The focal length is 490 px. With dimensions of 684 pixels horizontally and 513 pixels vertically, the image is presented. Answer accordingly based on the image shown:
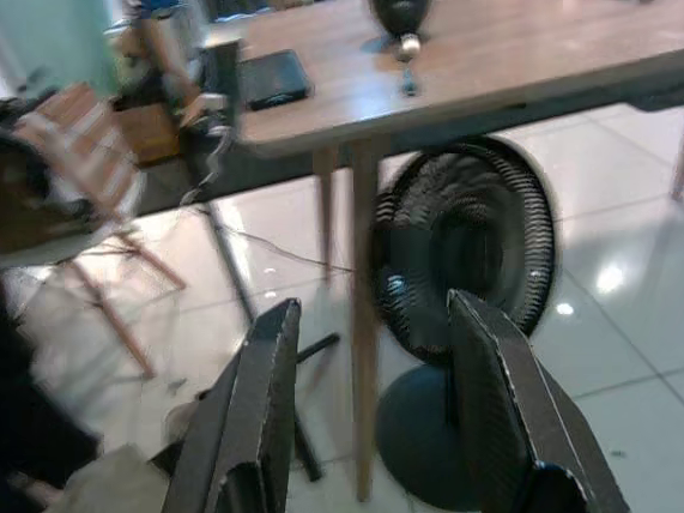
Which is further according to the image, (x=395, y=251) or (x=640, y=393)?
(x=640, y=393)

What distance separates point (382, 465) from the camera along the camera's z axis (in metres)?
0.928

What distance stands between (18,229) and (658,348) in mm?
1373

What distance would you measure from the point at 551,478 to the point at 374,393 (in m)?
0.705

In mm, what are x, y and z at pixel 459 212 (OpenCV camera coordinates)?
(157, -59, 655)

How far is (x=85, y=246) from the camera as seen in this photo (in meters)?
1.001

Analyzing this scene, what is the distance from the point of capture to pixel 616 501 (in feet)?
0.209

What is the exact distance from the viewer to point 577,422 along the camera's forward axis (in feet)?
0.237

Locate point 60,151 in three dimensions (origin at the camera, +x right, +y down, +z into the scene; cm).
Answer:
(-53.9, -20.1, 91.9)

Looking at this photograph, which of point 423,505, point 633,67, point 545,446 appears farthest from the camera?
point 423,505

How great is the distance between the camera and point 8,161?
0.884 metres

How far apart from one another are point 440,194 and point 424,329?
180 millimetres

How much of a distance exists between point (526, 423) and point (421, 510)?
3.004 feet

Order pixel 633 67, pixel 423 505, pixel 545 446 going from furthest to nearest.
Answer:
pixel 423 505, pixel 633 67, pixel 545 446

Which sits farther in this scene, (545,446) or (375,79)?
(375,79)

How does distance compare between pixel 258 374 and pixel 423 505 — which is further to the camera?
pixel 423 505

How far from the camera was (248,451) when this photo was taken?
0.068 metres

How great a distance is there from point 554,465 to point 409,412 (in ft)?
3.114

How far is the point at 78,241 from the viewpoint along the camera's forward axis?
3.291ft

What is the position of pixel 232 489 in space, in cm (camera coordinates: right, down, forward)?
(-1.5, 3.1, 6.6)

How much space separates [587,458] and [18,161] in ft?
3.454

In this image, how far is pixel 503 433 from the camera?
7.5cm

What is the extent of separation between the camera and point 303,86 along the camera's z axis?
553 mm
